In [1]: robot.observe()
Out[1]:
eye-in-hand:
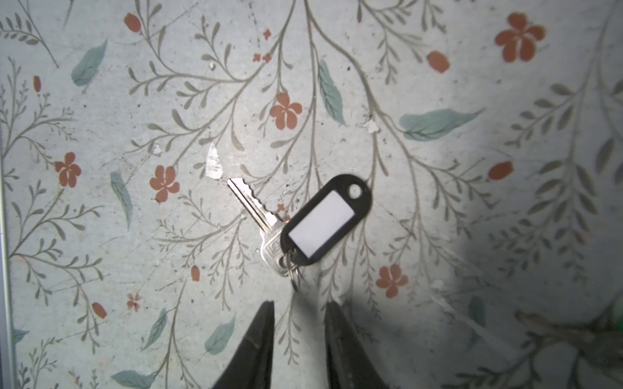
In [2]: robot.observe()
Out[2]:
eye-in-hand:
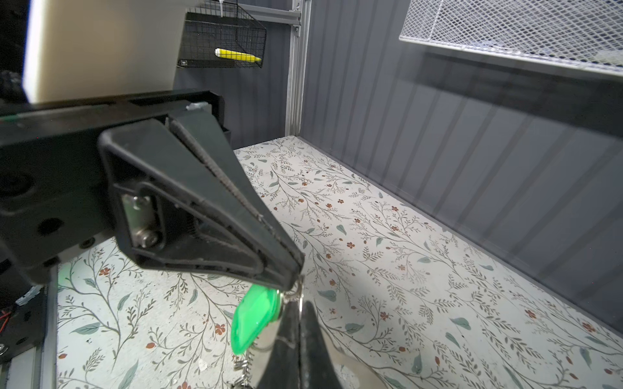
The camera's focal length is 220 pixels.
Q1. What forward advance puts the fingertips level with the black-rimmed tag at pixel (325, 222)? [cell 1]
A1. 2.4 cm along the approach axis.

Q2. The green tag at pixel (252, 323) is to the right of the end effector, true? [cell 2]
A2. no

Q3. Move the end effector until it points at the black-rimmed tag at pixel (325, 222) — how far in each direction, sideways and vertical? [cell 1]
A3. 1.3 cm to the right and 2.8 cm up in the gripper frame.

